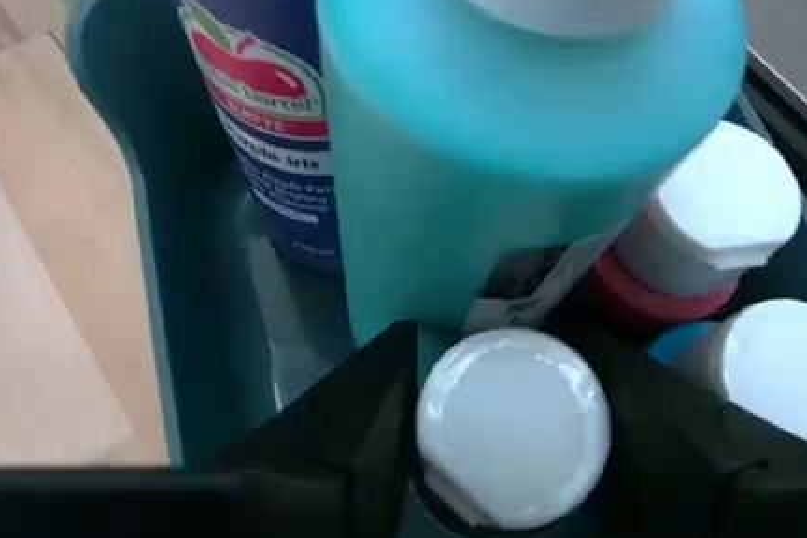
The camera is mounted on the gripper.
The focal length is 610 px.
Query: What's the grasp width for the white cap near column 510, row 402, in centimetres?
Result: That'd be about 2.6 cm.
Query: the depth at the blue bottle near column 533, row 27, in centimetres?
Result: Its depth is about 5.7 cm.
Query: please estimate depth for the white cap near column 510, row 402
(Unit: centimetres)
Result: About 8.3 cm from the camera.
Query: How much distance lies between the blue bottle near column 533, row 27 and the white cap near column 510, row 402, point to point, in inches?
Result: I'd say 2.0 in.
